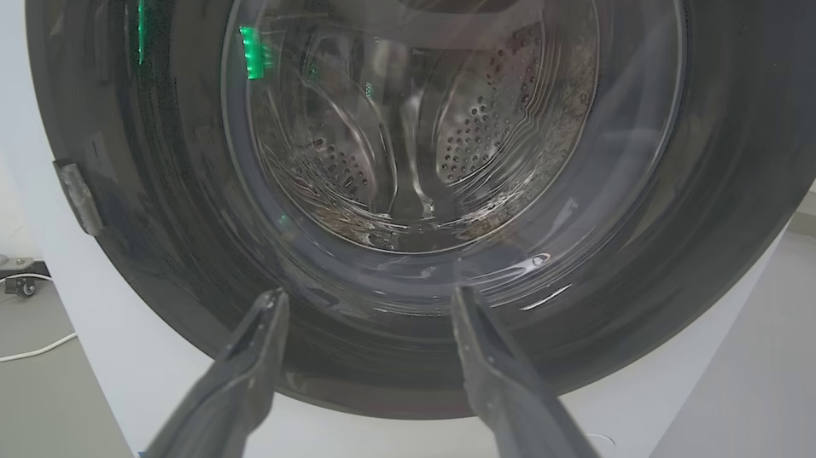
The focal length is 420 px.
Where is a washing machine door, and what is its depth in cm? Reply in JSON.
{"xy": [732, 194], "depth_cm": 28.5}
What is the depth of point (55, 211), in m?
0.293
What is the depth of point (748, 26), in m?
0.237
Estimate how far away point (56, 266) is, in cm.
32.1
